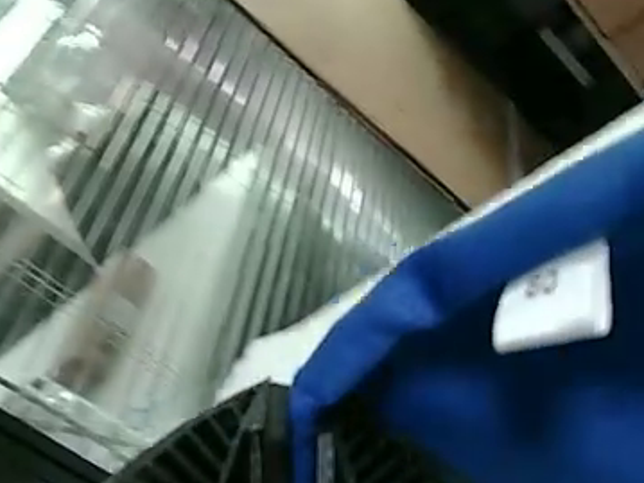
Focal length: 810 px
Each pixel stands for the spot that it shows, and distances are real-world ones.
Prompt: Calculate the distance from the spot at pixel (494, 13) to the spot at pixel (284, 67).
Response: My estimate is 84.8 cm.

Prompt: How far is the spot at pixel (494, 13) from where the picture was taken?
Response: Roughly 195.7 cm.

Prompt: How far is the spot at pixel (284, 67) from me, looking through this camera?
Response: 130.5 cm from the camera.

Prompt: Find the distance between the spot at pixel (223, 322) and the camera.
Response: Looks like 95.0 cm.

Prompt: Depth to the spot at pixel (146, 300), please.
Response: Looks like 88.4 cm.

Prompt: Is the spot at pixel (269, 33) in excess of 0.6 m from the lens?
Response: Yes

